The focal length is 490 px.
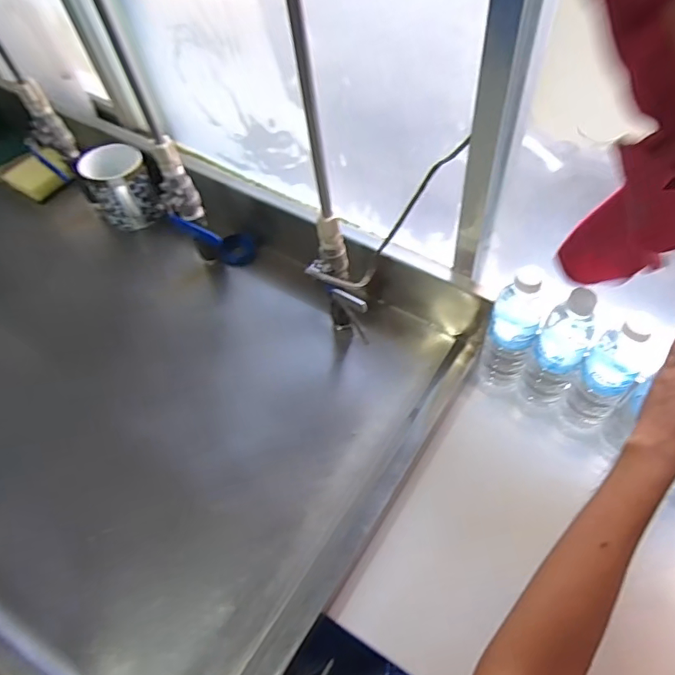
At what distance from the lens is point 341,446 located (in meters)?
0.62

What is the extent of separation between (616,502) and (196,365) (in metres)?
0.57

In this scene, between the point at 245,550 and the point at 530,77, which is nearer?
the point at 530,77

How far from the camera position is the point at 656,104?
0.38m

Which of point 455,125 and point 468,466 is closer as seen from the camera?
point 455,125

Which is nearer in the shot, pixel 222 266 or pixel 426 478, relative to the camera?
pixel 426 478

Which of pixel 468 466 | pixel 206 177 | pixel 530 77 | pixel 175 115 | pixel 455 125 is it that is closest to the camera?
pixel 530 77

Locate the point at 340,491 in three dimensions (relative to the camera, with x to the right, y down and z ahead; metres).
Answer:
(0.007, 0.190, 0.587)

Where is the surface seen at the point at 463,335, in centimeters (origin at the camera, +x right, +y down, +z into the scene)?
(18.2, 0.0, 67.9)

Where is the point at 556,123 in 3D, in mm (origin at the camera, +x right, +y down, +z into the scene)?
(203, -194, 446)

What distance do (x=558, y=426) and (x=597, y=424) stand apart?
5.0 centimetres

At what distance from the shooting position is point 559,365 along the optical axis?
1.825ft

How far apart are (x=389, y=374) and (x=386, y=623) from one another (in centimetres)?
32.5

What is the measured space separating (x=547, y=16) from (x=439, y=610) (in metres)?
0.62

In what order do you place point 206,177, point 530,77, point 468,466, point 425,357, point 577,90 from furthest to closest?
point 206,177 > point 425,357 > point 468,466 > point 530,77 > point 577,90

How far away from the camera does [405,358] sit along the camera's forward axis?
0.73 metres

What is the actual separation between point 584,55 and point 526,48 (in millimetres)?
61

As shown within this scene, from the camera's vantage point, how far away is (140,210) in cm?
83.3

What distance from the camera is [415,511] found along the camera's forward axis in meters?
0.59

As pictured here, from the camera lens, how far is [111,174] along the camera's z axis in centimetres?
82.2

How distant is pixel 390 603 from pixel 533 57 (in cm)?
57.8

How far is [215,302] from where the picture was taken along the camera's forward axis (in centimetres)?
79.9

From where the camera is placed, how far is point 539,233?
0.57 metres
